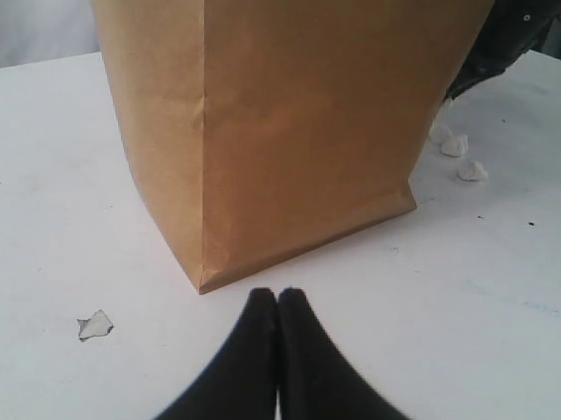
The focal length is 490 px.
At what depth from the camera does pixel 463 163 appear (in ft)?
1.616

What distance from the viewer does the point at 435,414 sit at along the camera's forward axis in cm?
27.3

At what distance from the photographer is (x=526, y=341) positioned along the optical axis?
0.317 meters

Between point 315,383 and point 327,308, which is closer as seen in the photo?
point 315,383

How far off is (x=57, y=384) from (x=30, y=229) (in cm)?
14.8

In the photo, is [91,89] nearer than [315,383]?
No

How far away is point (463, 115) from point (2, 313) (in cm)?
51.0

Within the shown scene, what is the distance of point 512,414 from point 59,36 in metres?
0.733

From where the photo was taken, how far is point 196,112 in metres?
0.259

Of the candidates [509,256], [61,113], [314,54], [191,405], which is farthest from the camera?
[61,113]

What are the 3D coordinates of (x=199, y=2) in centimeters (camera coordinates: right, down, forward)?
(-3.6, -9.2, 21.4)

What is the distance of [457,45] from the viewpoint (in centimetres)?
30.9

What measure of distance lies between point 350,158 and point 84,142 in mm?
292

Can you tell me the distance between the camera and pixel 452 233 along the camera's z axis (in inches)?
15.84

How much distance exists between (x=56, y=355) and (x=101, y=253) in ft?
0.292

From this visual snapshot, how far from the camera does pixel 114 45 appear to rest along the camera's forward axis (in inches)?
11.11

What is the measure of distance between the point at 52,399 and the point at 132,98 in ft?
0.576

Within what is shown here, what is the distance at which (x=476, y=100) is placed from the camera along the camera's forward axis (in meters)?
0.620

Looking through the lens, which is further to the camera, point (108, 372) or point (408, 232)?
point (408, 232)

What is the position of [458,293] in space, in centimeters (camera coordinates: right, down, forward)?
(12.4, 5.8, 34.7)

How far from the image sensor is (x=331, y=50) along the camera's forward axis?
0.855 feet

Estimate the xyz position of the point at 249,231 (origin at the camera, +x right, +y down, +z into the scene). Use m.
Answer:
(-0.021, 0.014, 0.322)

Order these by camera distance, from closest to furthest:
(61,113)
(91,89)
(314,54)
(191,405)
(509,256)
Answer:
(191,405)
(314,54)
(509,256)
(61,113)
(91,89)
